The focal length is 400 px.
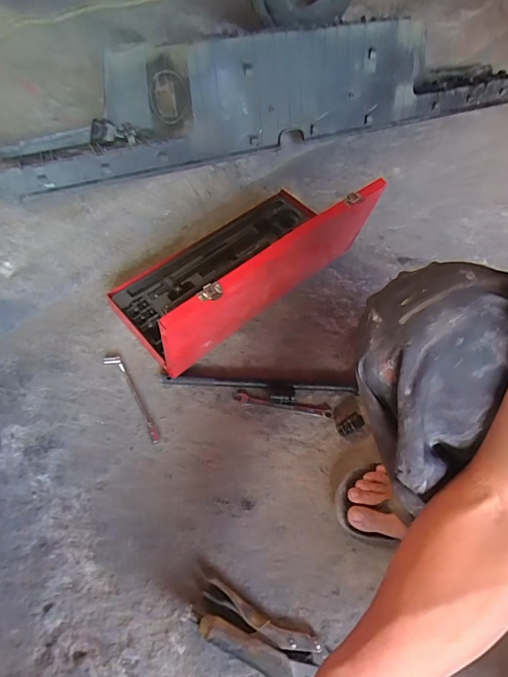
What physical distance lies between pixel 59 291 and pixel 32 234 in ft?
0.406

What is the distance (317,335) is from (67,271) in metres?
0.471

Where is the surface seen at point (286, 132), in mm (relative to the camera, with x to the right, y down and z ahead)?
(78, -495, 965)

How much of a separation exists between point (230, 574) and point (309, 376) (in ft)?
1.049

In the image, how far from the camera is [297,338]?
0.732 meters

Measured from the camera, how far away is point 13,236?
2.409ft

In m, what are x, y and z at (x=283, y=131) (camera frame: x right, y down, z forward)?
(0.070, -0.495, 0.960)

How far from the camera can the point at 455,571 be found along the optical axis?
27.4cm

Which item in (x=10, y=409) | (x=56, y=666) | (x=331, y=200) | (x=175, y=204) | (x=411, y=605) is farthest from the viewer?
(x=331, y=200)

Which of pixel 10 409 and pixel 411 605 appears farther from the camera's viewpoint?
pixel 10 409

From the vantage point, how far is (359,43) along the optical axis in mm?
969

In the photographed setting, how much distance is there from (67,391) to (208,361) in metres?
0.230

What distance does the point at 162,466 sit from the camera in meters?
0.596

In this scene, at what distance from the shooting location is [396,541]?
0.556 meters

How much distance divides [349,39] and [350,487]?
1.007 metres

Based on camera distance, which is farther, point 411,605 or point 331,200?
point 331,200

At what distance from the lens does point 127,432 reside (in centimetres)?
61.9

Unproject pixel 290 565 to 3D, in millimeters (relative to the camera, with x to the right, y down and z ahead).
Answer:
(49, 305, 542)

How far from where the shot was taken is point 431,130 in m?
1.121

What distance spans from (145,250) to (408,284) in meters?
0.625

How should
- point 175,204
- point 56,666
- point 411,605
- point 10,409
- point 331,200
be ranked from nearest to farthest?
point 411,605 → point 56,666 → point 10,409 → point 175,204 → point 331,200

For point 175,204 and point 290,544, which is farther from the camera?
point 175,204

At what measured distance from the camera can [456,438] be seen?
0.302m
